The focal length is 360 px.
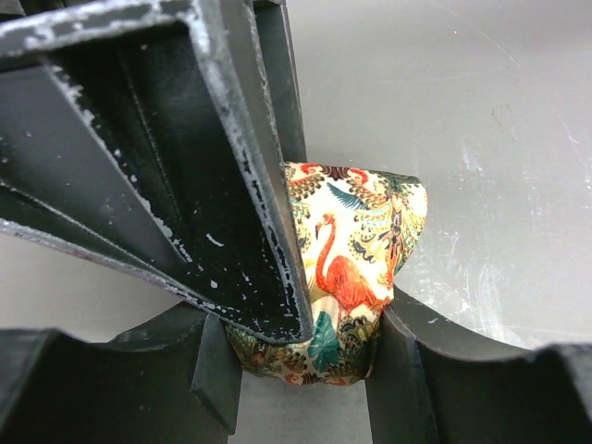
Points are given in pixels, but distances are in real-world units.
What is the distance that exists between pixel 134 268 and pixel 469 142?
0.489 feet

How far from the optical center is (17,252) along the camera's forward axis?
0.527 feet

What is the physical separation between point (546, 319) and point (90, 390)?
6.48 inches

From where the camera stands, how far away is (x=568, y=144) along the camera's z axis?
161 millimetres

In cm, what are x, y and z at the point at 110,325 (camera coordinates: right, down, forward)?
(-8.1, 4.4, 15.3)

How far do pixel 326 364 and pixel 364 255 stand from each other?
0.031m

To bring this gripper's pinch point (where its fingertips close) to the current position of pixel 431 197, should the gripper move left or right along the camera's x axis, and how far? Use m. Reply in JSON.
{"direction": "right", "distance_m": 0.057}

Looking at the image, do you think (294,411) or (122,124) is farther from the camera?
(294,411)

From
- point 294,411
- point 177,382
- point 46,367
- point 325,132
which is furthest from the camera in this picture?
point 325,132

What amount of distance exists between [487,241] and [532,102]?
0.070 metres

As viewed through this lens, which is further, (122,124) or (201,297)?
(201,297)

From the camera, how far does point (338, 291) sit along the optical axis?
0.091 m

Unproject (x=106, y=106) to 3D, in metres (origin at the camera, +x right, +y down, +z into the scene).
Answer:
(-0.028, -0.016, 0.051)

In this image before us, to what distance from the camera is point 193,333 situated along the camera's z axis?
77 millimetres

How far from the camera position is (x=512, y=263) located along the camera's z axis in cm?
15.2

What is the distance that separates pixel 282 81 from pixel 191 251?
0.072m

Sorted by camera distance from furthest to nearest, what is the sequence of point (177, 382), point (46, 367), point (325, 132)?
1. point (325, 132)
2. point (177, 382)
3. point (46, 367)

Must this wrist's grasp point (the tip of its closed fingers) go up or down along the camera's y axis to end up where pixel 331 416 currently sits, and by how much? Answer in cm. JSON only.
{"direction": "down", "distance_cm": 5.8}

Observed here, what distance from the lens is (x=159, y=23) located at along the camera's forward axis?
41mm

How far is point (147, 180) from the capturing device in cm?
6.1

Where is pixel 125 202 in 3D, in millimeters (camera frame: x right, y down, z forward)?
(-31, -4, 64)

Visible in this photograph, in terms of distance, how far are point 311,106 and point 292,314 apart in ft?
0.373

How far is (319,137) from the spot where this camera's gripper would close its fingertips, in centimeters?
6.1

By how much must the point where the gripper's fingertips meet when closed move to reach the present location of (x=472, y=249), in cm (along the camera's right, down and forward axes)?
(7.2, -0.8, 0.4)

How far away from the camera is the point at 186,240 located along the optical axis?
71 millimetres

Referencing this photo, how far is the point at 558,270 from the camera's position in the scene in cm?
15.0

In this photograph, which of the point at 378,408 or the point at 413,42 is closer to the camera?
the point at 378,408
